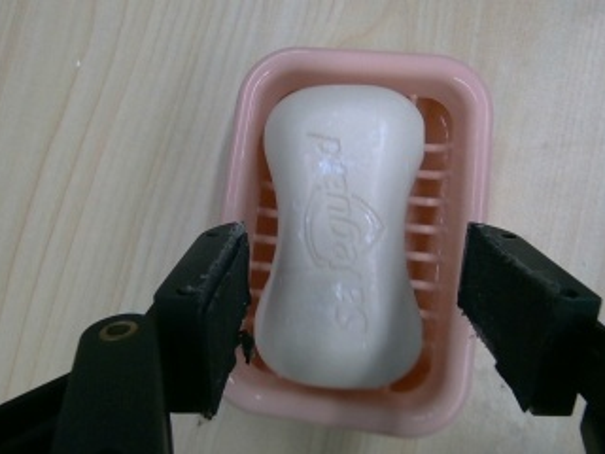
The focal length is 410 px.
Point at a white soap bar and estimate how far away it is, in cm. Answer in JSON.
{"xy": [337, 316], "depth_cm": 11.4}
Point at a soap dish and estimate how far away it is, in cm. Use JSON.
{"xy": [407, 409], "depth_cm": 12.6}
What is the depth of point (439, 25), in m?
0.17
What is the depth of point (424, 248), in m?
0.15
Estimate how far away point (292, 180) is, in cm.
12.1
